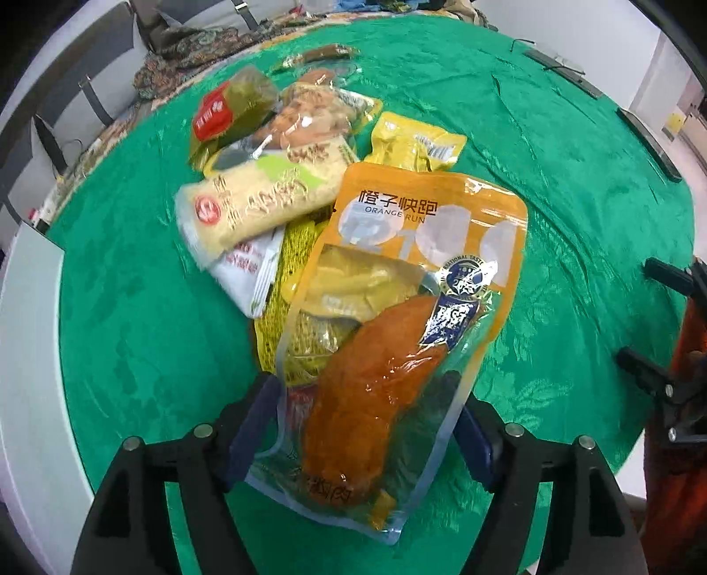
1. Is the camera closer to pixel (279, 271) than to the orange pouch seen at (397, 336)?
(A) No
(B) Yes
(A) No
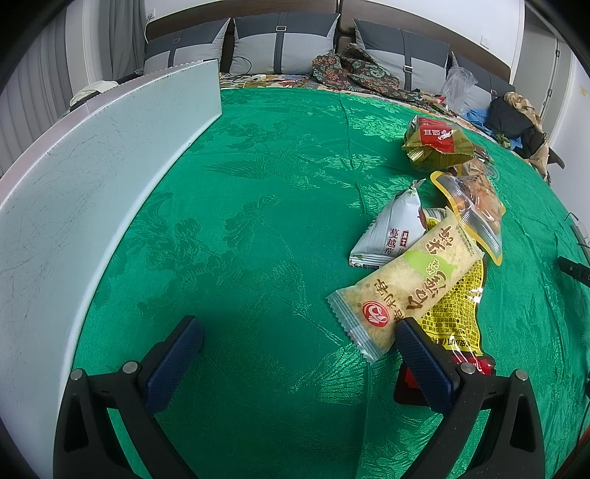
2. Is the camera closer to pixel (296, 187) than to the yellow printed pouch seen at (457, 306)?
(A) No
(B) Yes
(A) No
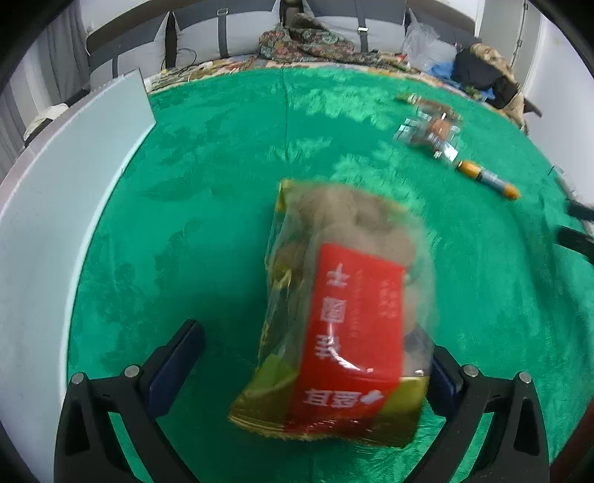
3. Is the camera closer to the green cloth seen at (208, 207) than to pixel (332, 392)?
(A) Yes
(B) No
(B) No
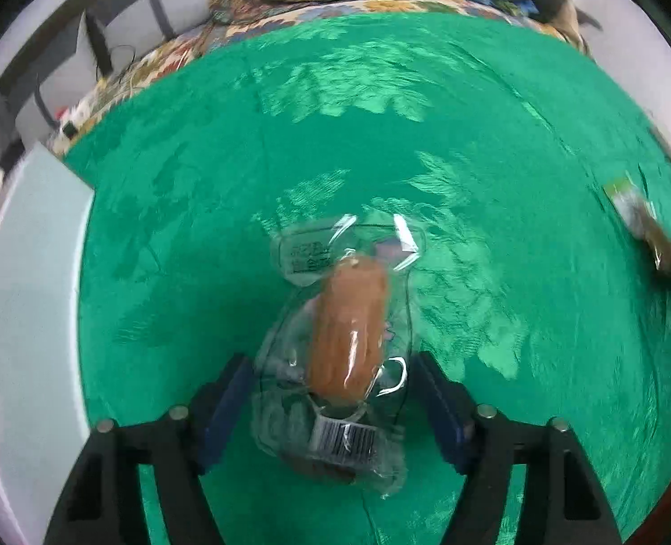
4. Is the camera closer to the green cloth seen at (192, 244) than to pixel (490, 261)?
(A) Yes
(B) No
(B) No
